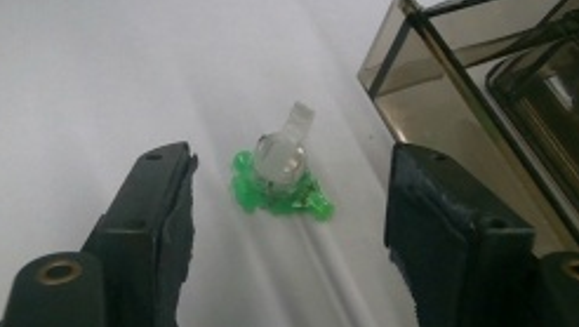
The point at [436, 10] has a depth from the camera of 10.0 centimetres.
The estimated depth of the point at [330, 142] from the camera is 15.6 centimetres.
The real-world distance between the point at [3, 41] and the point at [358, 17] is approximately 11.8 centimetres.
Looking through the camera, the point at [328, 269] is about 13.7 centimetres away.
From where the picture was taken, the point at [358, 17] is about 18.3 centimetres away.
A straight line from the point at [328, 269] to the point at [330, 142] would be 3.9 centimetres long.
